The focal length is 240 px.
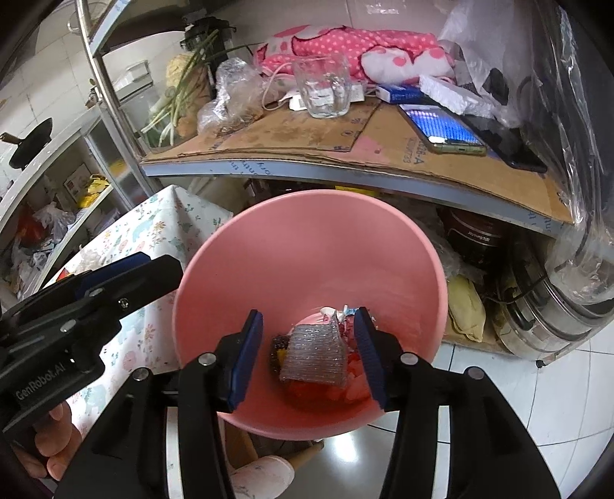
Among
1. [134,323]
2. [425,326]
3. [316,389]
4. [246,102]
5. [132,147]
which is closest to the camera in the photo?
[425,326]

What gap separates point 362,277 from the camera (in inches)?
11.34

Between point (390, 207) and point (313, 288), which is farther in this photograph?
point (313, 288)

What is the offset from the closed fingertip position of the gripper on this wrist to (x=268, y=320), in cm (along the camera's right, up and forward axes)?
(-5.7, -5.8, 19.2)

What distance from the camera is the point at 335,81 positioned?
0.820 feet

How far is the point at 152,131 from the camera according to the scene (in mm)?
386

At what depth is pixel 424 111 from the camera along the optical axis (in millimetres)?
266

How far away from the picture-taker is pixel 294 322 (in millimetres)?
378

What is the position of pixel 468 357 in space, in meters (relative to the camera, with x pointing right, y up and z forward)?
(0.437, -0.282, 0.487)

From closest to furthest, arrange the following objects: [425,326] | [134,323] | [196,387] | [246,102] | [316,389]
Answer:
[196,387] → [425,326] → [134,323] → [316,389] → [246,102]

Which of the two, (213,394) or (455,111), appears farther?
(455,111)

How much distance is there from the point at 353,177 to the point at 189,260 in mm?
230

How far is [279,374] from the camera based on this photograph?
300 mm

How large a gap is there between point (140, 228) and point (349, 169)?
0.317 meters

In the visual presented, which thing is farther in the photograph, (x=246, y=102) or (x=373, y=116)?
(x=246, y=102)

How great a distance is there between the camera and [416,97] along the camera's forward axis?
31.0 cm

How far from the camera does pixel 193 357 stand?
15.9 cm

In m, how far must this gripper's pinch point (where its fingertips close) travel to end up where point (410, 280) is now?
0.117

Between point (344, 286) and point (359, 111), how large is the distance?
26.3 cm

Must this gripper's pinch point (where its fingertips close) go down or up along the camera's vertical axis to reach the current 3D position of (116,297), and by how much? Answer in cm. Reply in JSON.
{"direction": "up", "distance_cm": 1.8}

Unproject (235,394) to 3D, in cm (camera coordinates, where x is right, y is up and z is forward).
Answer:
(-2.4, -4.7, 6.6)

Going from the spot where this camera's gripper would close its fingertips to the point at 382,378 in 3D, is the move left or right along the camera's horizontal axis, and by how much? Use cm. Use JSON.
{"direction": "right", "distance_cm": 2.5}

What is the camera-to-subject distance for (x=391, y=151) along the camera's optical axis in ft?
0.742

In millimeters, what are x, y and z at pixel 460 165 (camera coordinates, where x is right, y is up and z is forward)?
(155, 90, 192)

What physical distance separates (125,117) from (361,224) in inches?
23.91

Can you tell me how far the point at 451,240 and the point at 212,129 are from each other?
54.5 cm

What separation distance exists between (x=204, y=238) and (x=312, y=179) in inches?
8.55
